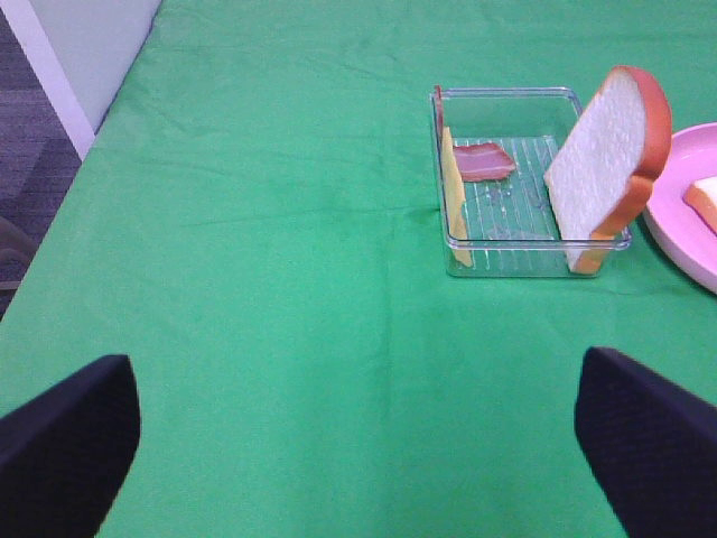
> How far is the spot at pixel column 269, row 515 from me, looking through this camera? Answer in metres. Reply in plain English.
Approximately 0.332 metres.
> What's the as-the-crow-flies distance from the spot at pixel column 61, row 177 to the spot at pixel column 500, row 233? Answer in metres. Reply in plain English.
roughly 1.341 metres
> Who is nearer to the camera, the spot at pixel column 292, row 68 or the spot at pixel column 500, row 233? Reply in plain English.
It's the spot at pixel column 500, row 233.
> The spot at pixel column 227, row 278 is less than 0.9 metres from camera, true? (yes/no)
Yes.
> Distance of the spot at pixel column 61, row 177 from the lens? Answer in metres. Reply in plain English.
Roughly 1.456 metres.
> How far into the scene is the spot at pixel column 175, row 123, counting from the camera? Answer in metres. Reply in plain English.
I'd say 0.572 metres.
